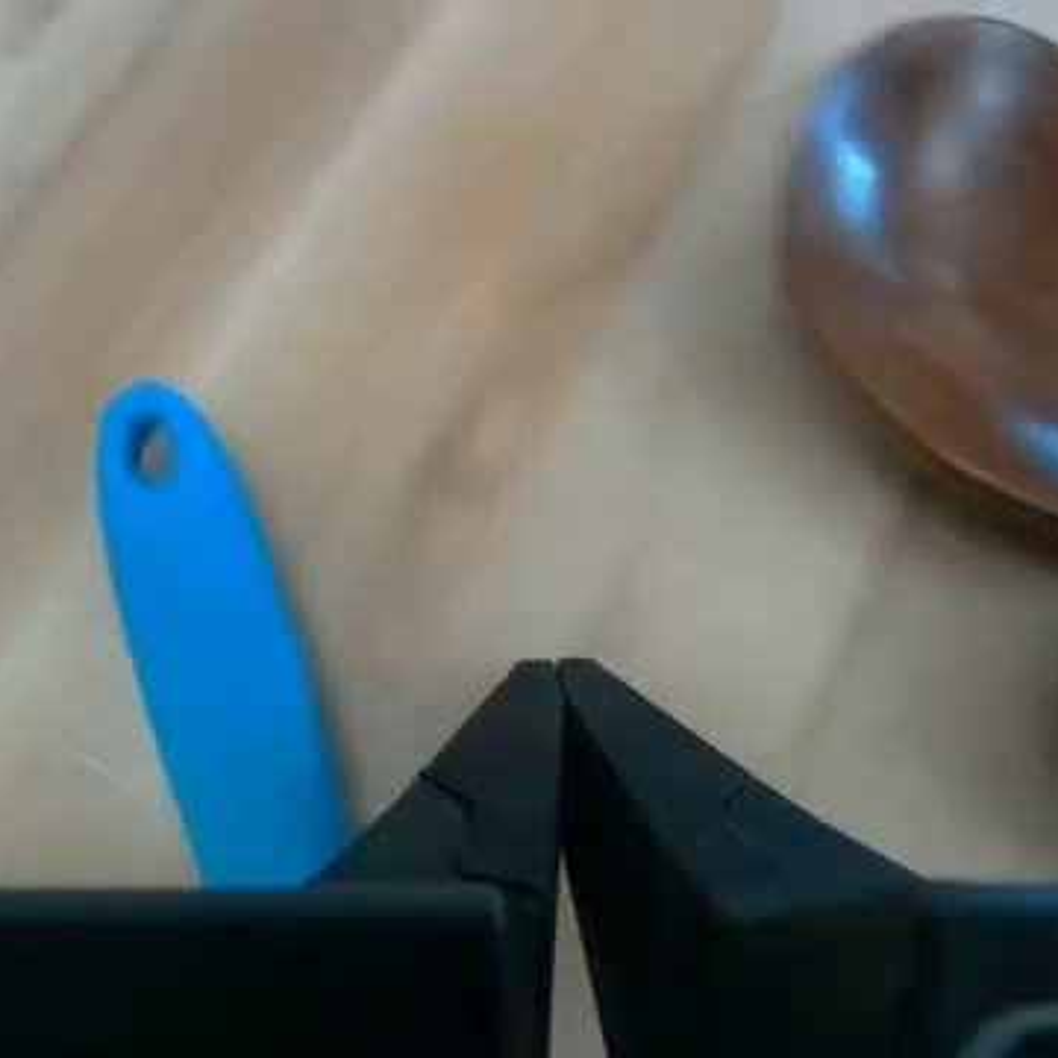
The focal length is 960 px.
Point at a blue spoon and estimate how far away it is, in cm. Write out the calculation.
Location: (221, 671)
Edges: (134, 656), (290, 615)
Apparent size = sqrt((290 - 134)**2 + (656 - 615)**2) = 161 px
True size ~ 1.8 cm
Distance from the camera = focal length * true size / apparent size = 960 * 1.8 / 161 = 10.7 cm
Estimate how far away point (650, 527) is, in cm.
11.5
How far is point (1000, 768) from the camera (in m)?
0.109
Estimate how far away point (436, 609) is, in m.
0.111
